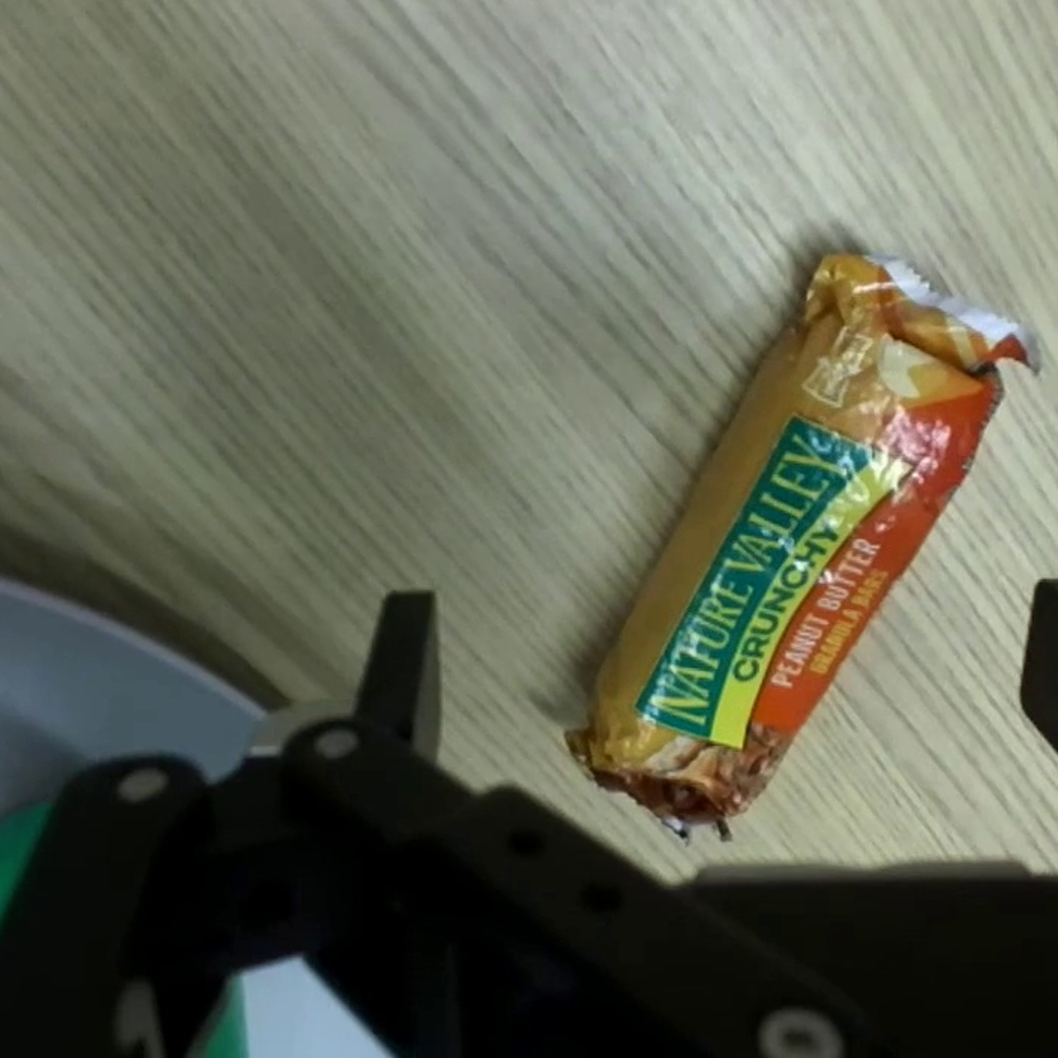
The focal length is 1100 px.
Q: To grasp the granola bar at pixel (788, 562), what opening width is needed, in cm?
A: 4.4 cm
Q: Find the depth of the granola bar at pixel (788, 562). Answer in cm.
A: 20.5 cm
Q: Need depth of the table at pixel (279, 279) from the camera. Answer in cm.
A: 19.5 cm
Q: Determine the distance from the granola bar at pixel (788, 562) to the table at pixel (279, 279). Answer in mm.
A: 106 mm
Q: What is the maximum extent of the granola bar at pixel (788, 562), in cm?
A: 11.5 cm
